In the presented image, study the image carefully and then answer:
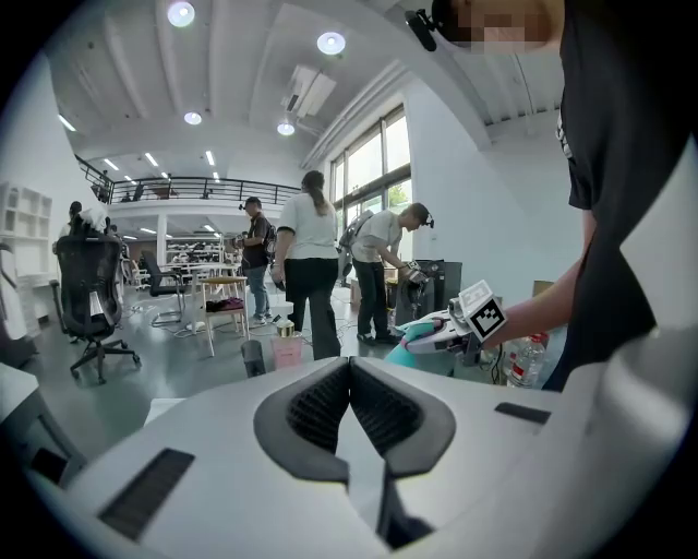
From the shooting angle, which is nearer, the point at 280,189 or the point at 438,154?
the point at 438,154

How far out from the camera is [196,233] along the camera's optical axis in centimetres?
541.9

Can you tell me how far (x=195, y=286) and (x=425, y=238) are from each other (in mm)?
3240

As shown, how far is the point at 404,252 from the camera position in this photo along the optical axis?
326.1 centimetres

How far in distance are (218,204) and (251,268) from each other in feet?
15.556

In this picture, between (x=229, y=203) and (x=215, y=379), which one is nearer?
(x=215, y=379)

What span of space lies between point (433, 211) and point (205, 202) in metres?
6.527

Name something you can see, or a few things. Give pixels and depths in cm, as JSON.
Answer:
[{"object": "bottle", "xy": [409, 351], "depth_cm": 30.7}]

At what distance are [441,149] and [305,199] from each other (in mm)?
2626

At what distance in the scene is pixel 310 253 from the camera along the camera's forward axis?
1.074 metres

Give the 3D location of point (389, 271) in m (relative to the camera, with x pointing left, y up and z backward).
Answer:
(-0.776, 0.123, -3.015)

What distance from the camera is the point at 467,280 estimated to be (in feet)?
6.703

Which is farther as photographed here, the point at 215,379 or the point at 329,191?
the point at 329,191

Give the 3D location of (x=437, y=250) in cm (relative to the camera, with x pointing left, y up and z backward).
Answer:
(-140.7, 42.9, -239.3)

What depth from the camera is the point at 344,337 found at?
71.95 inches

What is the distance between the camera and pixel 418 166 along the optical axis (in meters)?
2.512

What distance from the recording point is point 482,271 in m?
1.863

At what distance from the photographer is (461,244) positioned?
2079 millimetres
